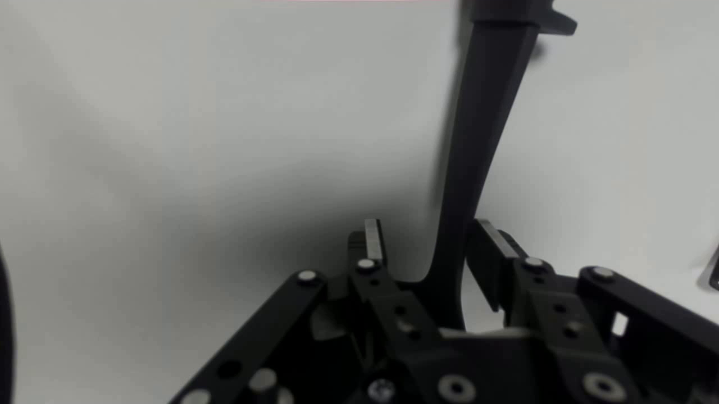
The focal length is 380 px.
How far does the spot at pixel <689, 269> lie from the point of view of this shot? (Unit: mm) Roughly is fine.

196 millimeters.

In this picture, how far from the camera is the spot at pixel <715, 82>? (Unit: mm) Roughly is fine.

160 millimeters.

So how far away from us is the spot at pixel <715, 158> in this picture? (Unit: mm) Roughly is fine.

172 millimeters.

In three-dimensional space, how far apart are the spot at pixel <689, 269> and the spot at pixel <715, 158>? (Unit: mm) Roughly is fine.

59 millimeters.

